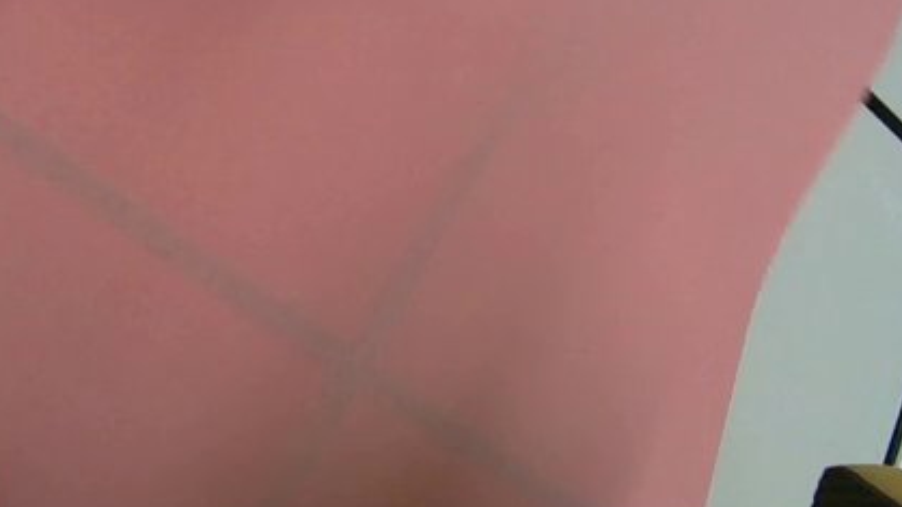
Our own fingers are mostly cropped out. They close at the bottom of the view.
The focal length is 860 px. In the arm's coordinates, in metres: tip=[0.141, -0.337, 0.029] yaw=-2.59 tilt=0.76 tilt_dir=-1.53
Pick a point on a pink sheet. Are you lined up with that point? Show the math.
Pink sheet: at (283, 154)
Where the gripper would land, going straight down: (327, 476)
Gap right in the picture ≈ -0.007 m
Gap up in the picture ≈ 0.043 m
Picture right, in the arm's axes = (cos(yaw), sin(yaw)) = (cos(-2.59), sin(-2.59)) = (-0.852, -0.524)
Picture up, in the arm's axes = (-sin(yaw), cos(yaw)) = (0.524, -0.852)
Move = gap right × picture right + gap up × picture up = -0.007 × (-0.852, -0.524) + 0.043 × (0.524, -0.852) = (0.028, -0.033) m
New position = tip + move = (0.141, -0.337) + (0.028, -0.033) = (0.169, -0.370) m
Length of the move = √(0.028² + (-0.033)²) = 0.043 m
Lined up (within 0.02 m)? 0.043 ≥ 0.02, so no
